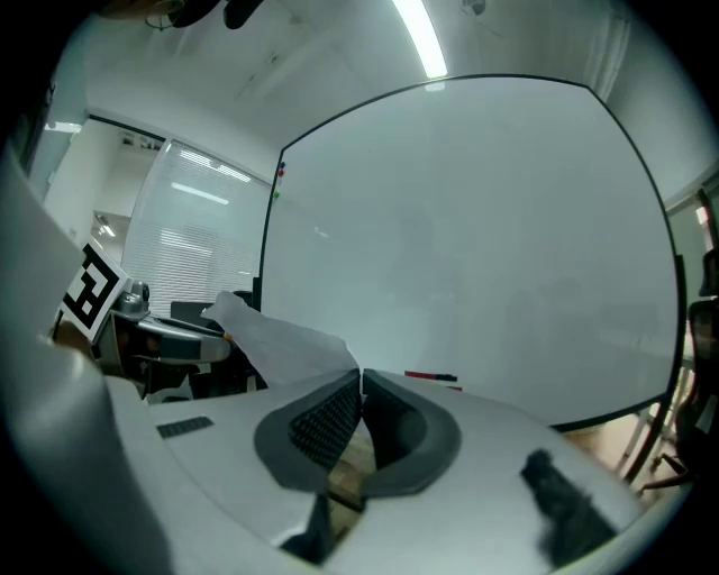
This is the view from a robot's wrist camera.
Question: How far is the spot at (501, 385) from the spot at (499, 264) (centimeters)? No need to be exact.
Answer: 20 cm

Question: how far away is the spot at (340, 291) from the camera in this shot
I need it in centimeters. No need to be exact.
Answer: 37 cm

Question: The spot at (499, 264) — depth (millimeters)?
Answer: 232 mm

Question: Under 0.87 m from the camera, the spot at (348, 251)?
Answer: Yes

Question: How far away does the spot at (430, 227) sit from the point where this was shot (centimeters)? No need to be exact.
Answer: 29 cm

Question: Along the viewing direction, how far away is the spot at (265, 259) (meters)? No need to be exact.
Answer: 0.53 m

